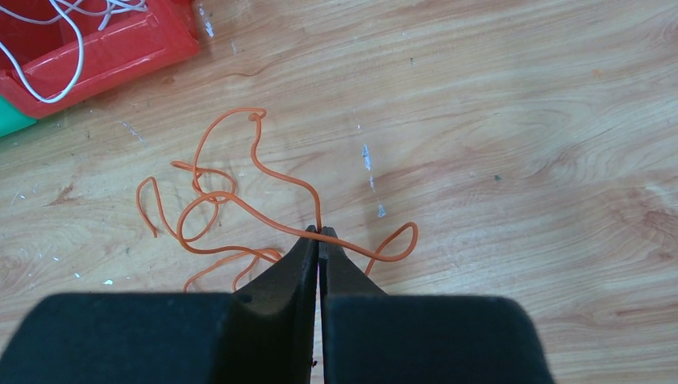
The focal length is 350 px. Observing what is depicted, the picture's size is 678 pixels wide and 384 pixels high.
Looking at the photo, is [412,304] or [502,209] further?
[502,209]

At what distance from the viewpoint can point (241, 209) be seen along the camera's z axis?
214 mm

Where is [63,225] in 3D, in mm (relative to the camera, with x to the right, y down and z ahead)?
(-194, 24, 240)

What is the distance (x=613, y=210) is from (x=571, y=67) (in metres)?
0.08

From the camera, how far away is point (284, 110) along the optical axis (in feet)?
0.70

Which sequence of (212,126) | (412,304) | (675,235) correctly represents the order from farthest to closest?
(212,126) > (675,235) > (412,304)

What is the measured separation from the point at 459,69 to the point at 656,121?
10.0 centimetres

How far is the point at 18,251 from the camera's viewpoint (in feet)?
0.81

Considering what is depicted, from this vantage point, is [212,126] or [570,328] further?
[212,126]

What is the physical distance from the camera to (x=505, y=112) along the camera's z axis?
0.19 meters

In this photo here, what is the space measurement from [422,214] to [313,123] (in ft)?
0.27

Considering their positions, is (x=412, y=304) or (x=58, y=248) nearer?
(x=412, y=304)

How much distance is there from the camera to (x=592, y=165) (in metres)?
0.18

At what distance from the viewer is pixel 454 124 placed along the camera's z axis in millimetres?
193

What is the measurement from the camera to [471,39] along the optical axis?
193 millimetres

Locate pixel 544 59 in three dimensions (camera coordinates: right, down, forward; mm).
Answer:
(110, -71, 185)

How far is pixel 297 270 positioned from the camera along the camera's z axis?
3.70 inches

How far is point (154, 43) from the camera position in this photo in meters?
0.19

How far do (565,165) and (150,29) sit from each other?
23.4cm

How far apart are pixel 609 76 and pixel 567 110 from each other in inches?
1.03

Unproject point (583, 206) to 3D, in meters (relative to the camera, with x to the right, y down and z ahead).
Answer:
(0.126, 0.007, 0.178)

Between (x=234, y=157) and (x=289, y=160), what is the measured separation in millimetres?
37

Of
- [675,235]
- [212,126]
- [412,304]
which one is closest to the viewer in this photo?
[412,304]
